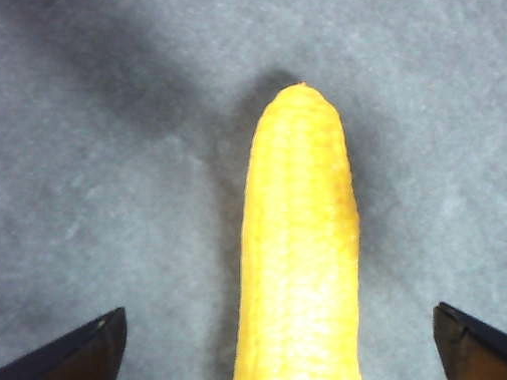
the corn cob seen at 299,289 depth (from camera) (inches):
6
